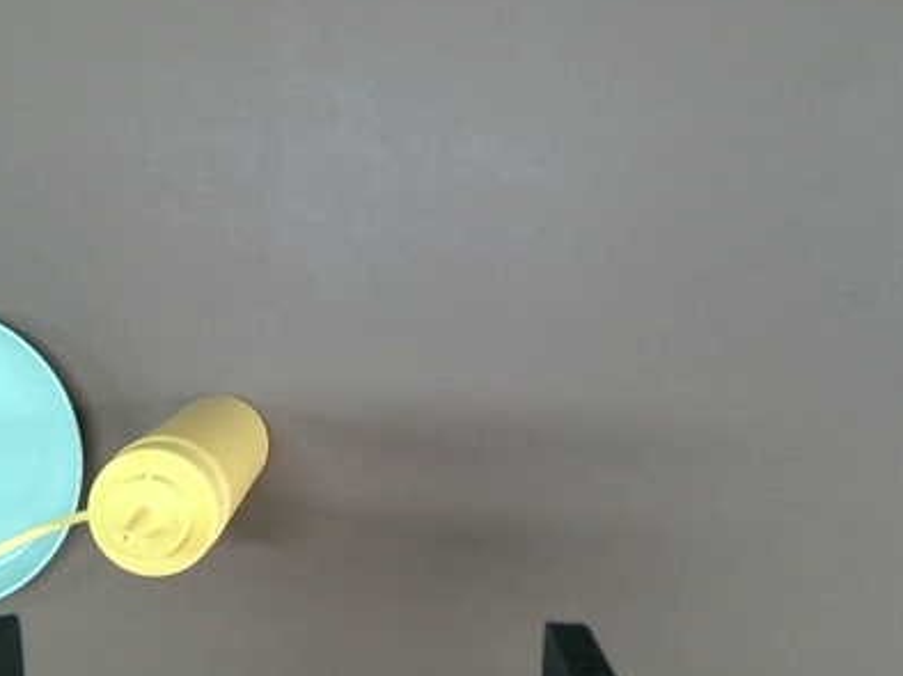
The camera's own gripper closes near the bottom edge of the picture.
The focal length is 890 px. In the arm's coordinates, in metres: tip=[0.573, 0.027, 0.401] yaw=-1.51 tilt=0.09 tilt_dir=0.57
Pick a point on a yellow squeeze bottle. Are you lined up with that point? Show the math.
Yellow squeeze bottle: at (163, 500)
Going straight down, the gripper lands at: (354, 391)
Gap right in the image ≈ -0.082 m
Gap up in the image ≈ -0.028 m
Image right, in the arm's axes = (cos(yaw), sin(yaw)) = (cos(-1.51), sin(-1.51)) = (0.061, -0.998)
Image up, in the arm's axes = (-sin(yaw), cos(yaw)) = (0.998, 0.061)
Move = gap right × image right + gap up × image up = -0.082 × (0.061, -0.998) + (-0.028) × (0.998, 0.061) = (-0.033, 0.080) m
Target = tip + move = (0.573, 0.027) + (-0.033, 0.080) = (0.540, 0.107) m
Length of the move = √((-0.033)² + 0.080²) = 0.087 m
Lined up (within 0.02 m)? 0.087 ≥ 0.02, so no
